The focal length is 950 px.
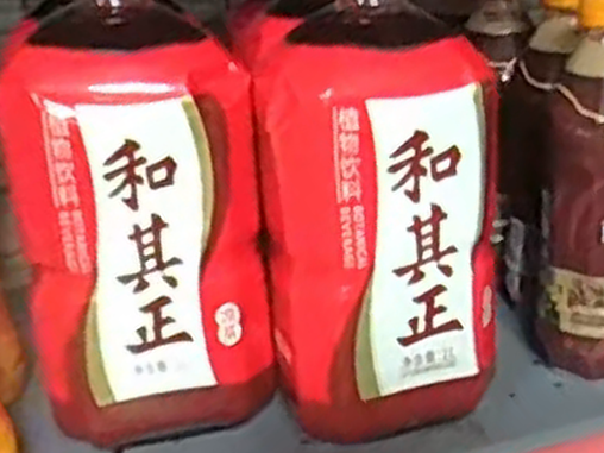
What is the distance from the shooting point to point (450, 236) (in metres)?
0.390

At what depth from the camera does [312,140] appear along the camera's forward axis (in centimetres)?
37.3

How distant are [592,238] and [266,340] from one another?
15.4 cm

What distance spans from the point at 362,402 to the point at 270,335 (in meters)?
0.057

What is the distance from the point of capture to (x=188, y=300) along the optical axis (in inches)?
16.26

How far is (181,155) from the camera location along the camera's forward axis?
0.393 meters

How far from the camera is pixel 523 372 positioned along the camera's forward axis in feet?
1.519

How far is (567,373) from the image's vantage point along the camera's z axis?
0.450 metres

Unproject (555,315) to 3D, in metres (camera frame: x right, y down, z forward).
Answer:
(0.122, 0.043, 0.443)

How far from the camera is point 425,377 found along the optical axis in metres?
0.408

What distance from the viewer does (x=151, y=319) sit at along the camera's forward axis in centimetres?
41.3

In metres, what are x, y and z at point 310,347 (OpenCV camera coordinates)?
(0.005, 0.050, 0.401)

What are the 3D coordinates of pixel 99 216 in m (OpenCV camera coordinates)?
(-0.074, -0.003, 0.395)

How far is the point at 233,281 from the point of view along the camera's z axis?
0.421m

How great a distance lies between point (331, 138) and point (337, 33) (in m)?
0.044

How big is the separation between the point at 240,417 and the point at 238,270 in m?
0.065

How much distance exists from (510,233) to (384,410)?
150 millimetres
